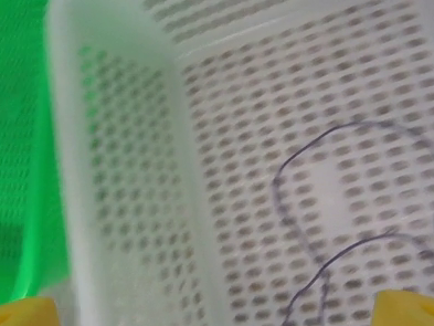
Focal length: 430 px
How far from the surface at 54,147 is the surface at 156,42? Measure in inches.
4.4 inches
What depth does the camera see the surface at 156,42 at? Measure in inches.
12.7 inches
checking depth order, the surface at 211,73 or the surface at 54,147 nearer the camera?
the surface at 54,147
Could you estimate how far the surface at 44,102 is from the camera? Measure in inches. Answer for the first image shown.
10.5 inches
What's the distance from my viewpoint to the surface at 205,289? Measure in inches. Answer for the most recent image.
12.2 inches
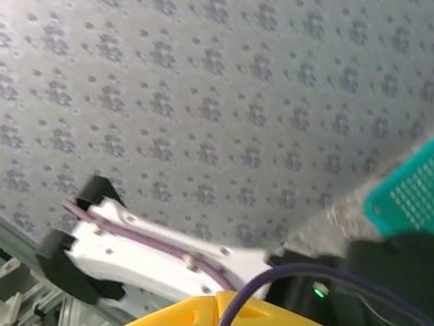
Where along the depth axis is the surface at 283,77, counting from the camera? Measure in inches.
30.4 inches
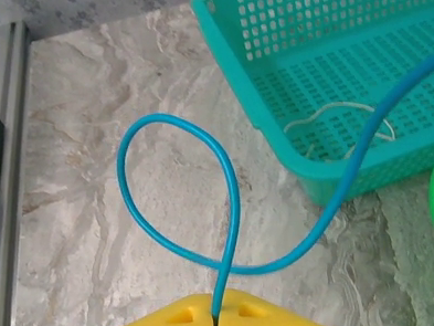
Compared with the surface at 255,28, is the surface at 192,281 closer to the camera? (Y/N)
Y
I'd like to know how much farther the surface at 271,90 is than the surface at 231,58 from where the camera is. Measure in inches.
4.4 inches
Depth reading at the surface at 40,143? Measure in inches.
18.6 inches
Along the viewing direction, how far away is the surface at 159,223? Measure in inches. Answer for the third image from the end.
11.5 inches
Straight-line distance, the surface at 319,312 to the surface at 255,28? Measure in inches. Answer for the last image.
11.6 inches
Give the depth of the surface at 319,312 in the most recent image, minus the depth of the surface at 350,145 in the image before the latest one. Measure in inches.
-21.1 inches
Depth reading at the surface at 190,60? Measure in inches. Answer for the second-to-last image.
28.7 inches
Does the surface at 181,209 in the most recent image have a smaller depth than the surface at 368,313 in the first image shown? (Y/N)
N
